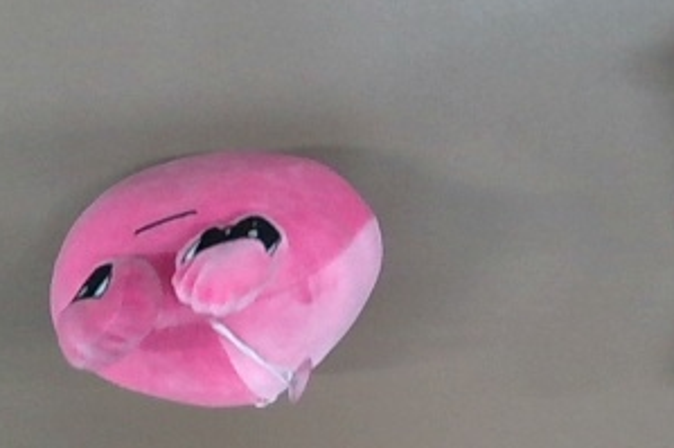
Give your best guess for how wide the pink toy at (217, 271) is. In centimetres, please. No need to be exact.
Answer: 18
